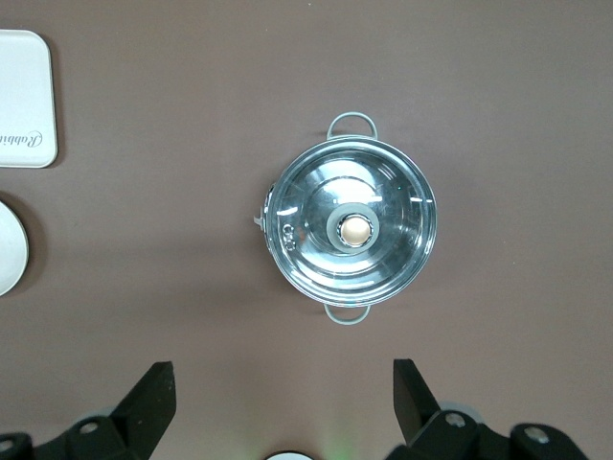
Q: Please verify whether the lens is less than 100 cm from the point at <12, 320>. Write 1 for yes and 0 for no.
A: 1
Q: I'd like to know the distance between the point at <12, 320> and the point at <131, 377>. Report lengths in cm. A rough figure will do. Number only.
A: 24
Q: How far away from the viewer does the point at <64, 230> sit? Report lengths in cm. A rough figure will do. Number only.
A: 66
Q: Distance of the point at <226, 338> from camera < 30 cm? Write 1 for yes and 0 for no.
A: 0
Q: Give the 3D distance separating the point at <75, 343> and the point at <64, 230>. Report lengths in cm. A rough figure will do. Number only.
A: 21
Q: Is it the point at <131, 377> or the point at <545, 25> that's closer to the camera?
A: point at <545, 25>
Q: What's the distance from my viewpoint to the point at <75, 343>? Report lengths in cm. A rough figure will do. Number only.
A: 69
Q: does the camera sit more than 100 cm from the point at <211, 24>
Write 1 for yes and 0 for no.
A: 0
